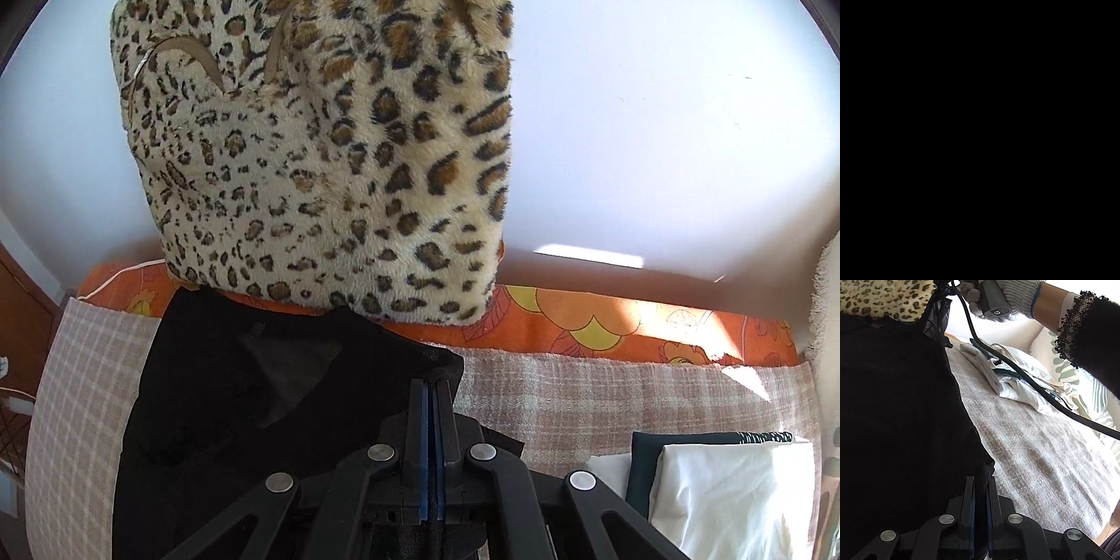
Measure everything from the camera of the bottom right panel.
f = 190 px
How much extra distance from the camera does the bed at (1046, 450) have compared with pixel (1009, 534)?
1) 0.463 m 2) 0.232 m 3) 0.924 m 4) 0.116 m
2
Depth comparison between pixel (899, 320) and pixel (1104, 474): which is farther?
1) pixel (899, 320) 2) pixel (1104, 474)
1
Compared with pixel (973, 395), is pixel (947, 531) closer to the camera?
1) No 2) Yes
2
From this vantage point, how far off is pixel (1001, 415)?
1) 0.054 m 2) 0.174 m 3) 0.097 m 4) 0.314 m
4
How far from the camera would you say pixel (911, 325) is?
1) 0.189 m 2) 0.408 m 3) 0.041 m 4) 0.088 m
2
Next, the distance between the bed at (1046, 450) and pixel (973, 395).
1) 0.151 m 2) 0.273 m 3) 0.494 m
1
